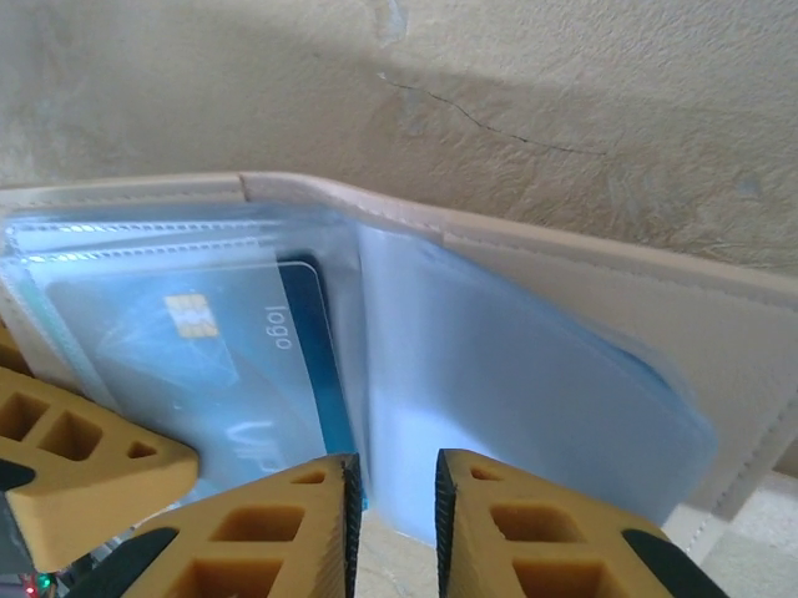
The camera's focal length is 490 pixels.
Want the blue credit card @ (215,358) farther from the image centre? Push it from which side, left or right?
Right
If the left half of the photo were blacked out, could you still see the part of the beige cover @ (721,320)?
Yes
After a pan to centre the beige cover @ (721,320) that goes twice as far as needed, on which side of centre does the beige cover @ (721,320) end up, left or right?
Left
